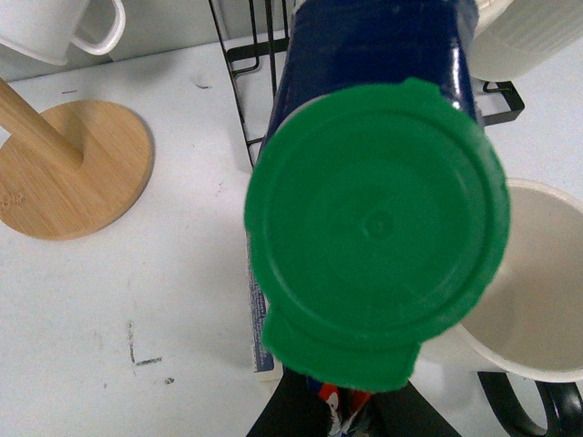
depth at the spot at column 456, row 169 = 50 mm
the spot at column 520, row 38 distance from lens = 193 mm
distance from the spot at column 202, row 300 to the spot at column 557, row 217 = 213 mm
the spot at column 231, row 105 camera distance = 312 mm
